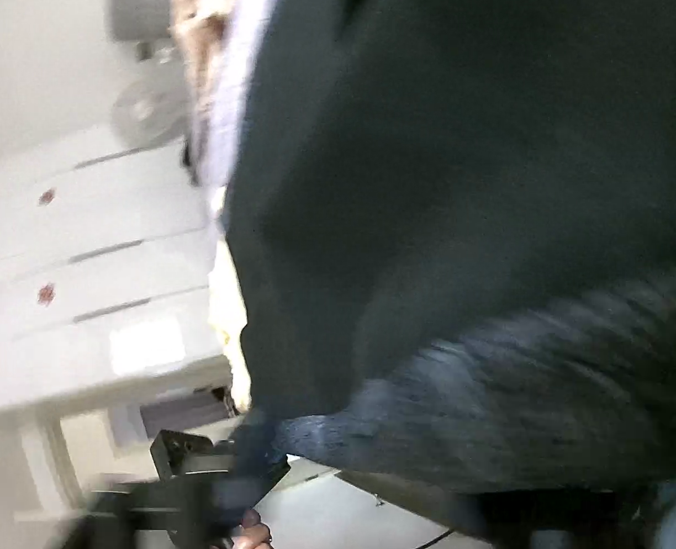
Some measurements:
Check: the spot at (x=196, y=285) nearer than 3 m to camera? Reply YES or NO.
YES
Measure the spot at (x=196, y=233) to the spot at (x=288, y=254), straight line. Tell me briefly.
Roughly 1.94 m.
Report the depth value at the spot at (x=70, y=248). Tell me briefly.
Estimated at 1.58 m.
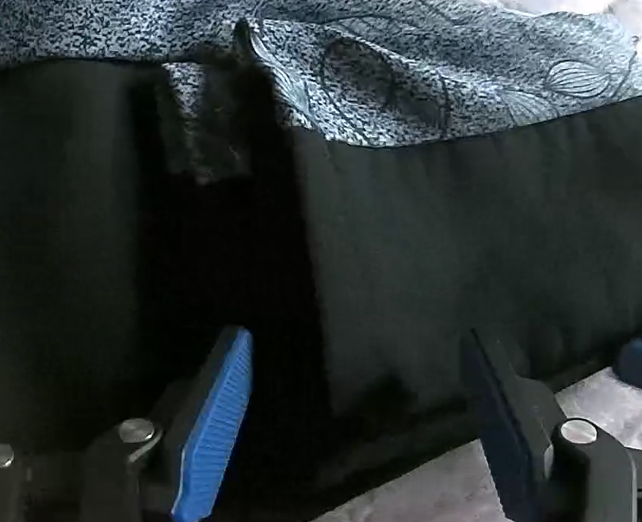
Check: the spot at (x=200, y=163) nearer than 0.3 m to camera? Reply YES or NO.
YES
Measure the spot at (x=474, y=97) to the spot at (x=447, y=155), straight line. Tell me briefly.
Roughly 0.03 m.
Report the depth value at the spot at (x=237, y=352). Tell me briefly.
Estimated at 0.11 m.
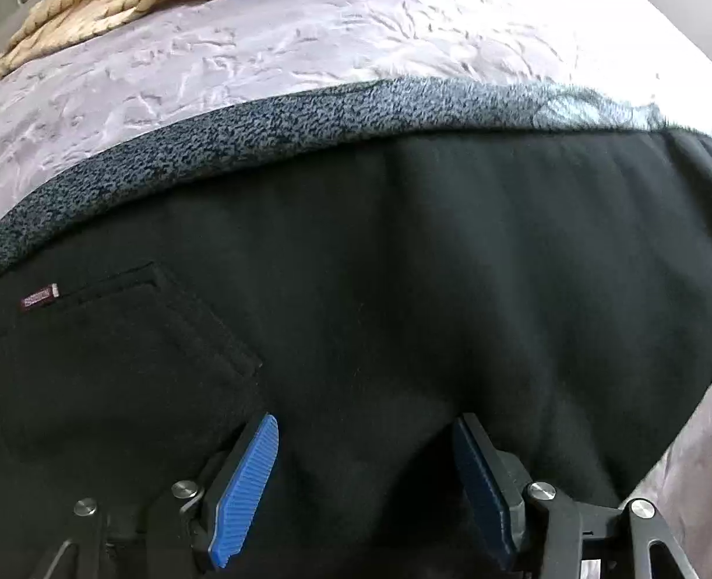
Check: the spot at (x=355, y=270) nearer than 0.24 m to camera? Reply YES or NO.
YES
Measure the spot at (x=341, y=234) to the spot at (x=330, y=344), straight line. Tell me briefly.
Roughly 0.04 m.
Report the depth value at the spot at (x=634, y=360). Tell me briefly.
Estimated at 0.12 m.
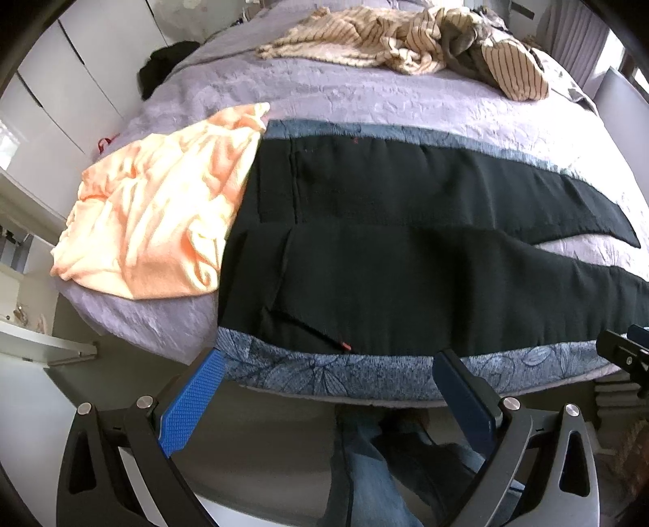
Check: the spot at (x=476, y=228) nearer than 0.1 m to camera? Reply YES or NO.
NO
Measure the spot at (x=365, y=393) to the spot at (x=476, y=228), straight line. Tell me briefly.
Roughly 0.21 m.
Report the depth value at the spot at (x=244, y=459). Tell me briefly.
Estimated at 0.72 m.
